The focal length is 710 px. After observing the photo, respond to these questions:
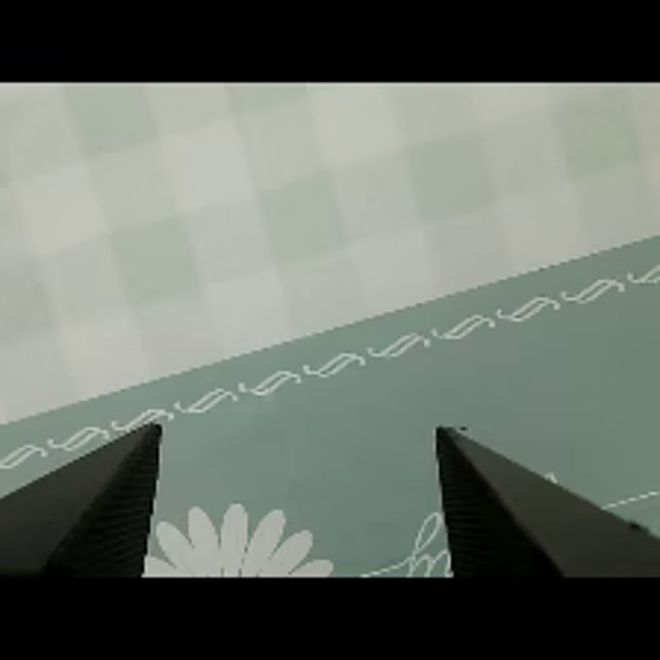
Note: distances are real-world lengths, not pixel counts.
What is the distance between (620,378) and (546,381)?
0.04 meters

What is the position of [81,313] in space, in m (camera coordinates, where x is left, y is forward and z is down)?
(0.118, 0.368, -0.015)

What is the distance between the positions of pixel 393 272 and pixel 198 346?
109 mm

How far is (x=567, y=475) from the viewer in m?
0.38

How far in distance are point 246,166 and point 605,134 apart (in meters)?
0.19

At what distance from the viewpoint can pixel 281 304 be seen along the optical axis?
0.37 m

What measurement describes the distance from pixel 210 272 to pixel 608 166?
0.705 feet

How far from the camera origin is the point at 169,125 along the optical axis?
0.36 m

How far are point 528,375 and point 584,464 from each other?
0.189ft

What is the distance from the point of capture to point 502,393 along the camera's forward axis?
378 mm

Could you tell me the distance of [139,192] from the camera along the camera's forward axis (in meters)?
0.36

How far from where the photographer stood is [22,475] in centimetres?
37.5

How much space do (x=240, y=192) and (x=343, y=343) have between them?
0.311 feet

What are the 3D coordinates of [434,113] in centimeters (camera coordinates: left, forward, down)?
(-6.6, 36.5, -11.8)

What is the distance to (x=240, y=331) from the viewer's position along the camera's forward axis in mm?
372

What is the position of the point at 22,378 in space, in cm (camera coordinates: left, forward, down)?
(14.9, 37.0, 1.9)

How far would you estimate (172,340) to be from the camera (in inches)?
14.61

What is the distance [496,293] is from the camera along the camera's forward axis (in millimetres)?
374
